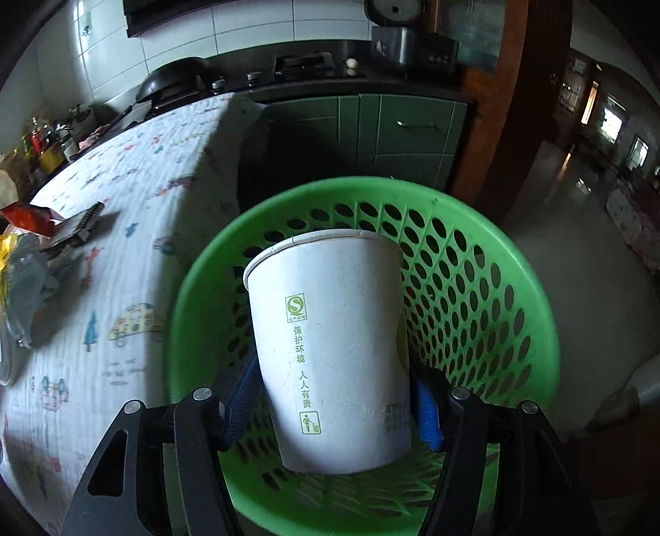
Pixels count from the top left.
Is it the case that the open green perforated basket at (495, 297) is closer to the camera than the white paper cup at (330, 338)?

No

Okay, pixel (517, 355) versus pixel (202, 107): which one's closer to the camera?

pixel (517, 355)

hey which is further back, pixel (195, 411) or pixel (244, 353)

pixel (244, 353)

How far do you reckon the open green perforated basket at (495, 297) is from pixel (392, 167), in centimeters? Leave out the unit.

72.0

distance from camera to pixel (312, 125), in centimeters? Leave out the unit.

61.1

